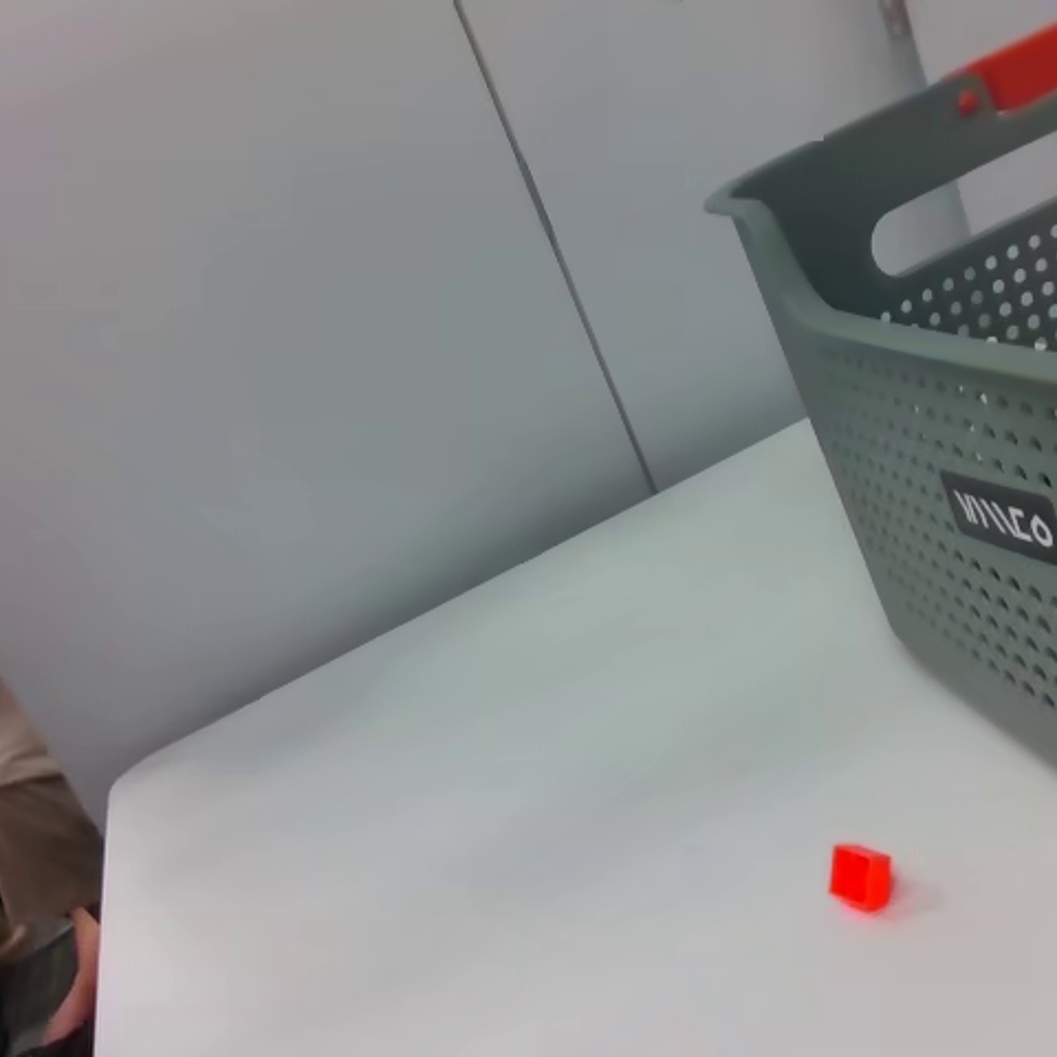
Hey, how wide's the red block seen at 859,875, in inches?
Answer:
0.8in wide.
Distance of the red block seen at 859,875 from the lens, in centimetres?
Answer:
It's roughly 41.8cm from the lens.
